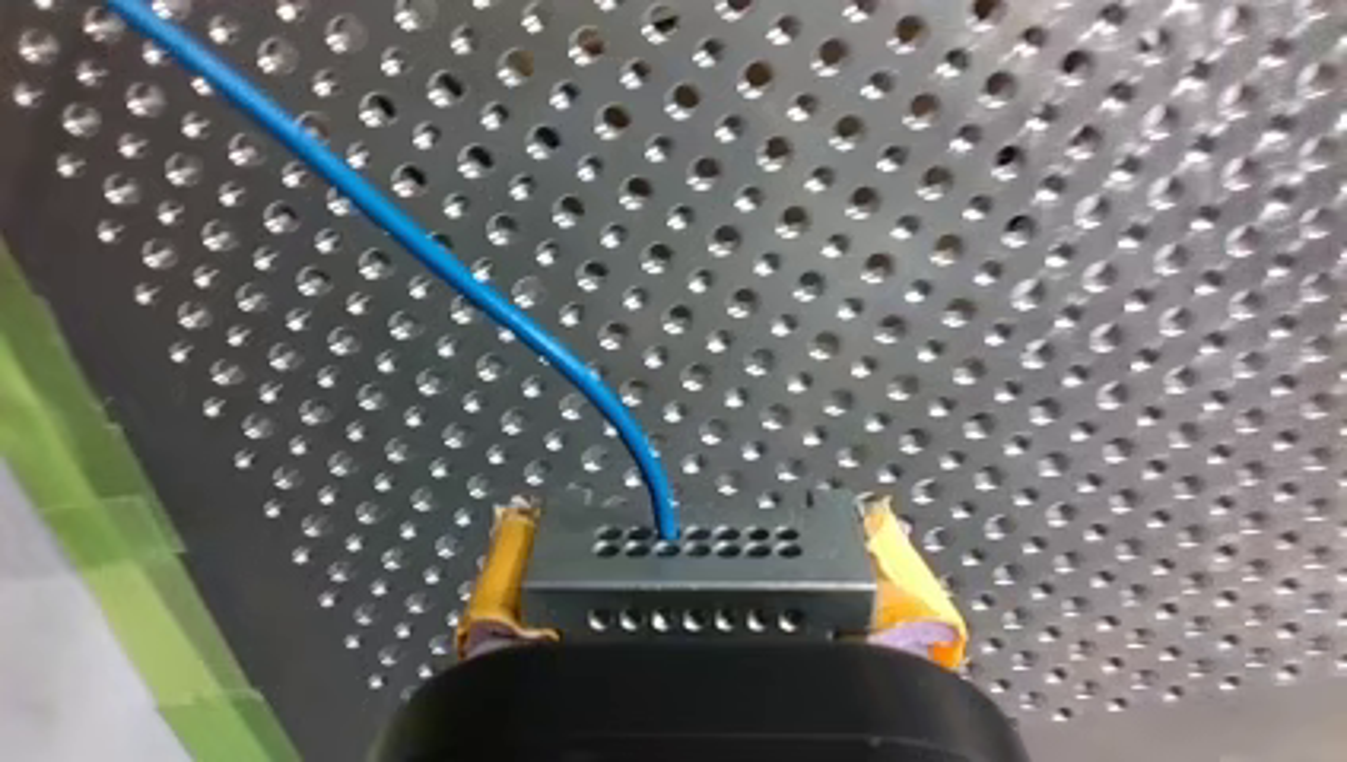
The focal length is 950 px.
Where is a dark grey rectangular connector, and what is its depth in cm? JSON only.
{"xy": [760, 579], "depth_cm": 10.9}
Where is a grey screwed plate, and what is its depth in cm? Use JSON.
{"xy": [922, 239], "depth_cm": 27.4}
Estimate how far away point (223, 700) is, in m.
0.367
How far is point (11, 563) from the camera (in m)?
0.341
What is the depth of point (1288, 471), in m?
0.306
